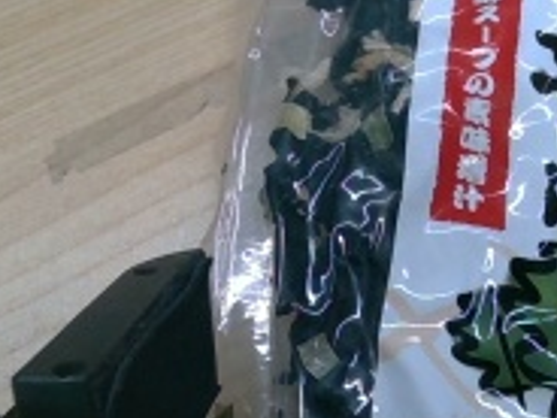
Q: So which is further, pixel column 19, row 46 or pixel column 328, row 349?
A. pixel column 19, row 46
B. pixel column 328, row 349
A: A
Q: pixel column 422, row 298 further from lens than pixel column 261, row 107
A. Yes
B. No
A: B
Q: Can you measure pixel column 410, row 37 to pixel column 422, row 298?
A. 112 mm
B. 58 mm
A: B
